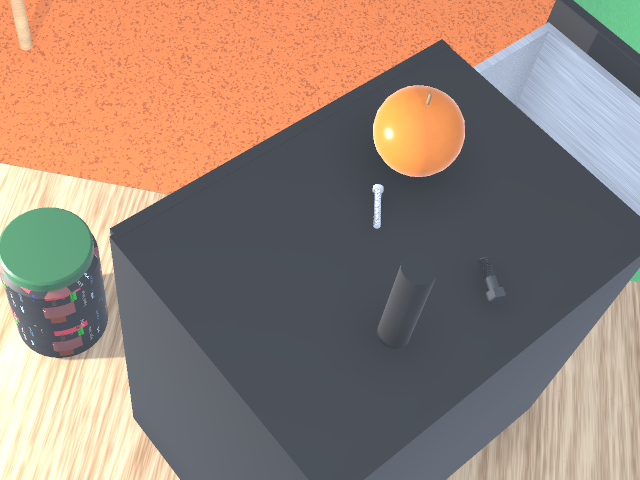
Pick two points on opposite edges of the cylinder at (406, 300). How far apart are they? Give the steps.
Real size ≈ 2.0 cm
Endpoints: (390, 294), (422, 306)
Size in pixels = √((422 − 390)² + (306 − 294)²) = 34 px
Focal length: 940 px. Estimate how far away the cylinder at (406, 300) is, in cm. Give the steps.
Depth = focal length × real size ÷ size in pixels = 940 × 2.0 ÷ 34 = 55.3 cm
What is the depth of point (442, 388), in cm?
60.4
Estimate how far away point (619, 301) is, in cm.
104.6
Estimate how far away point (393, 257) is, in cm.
65.4
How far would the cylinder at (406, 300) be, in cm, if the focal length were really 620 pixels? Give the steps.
Depth = focal length × real size ÷ size in pixels = 620 × 2.0 ÷ 34 = 36.5 cm
